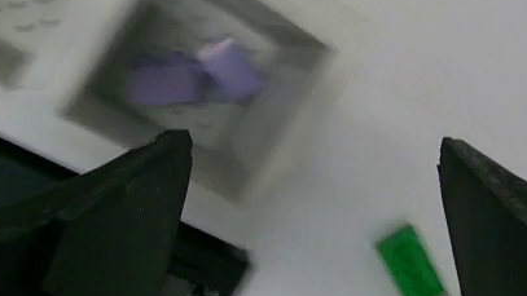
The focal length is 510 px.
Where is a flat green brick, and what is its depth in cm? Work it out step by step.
Location: (411, 268)
Opposite edges: (391, 280), (430, 258)
Apparent size = sqrt((430 - 391)^2 + (280 - 258)^2) = 45 px
Physical size ≈ 3.3 cm
Distance from the camera = focal length * physical size / apparent size = 510 * 3.3 / 45 = 37.4 cm
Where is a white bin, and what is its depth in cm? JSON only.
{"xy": [197, 78], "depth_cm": 27.0}
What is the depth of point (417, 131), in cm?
36.6
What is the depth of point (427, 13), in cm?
35.9
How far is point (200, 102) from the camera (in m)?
0.288
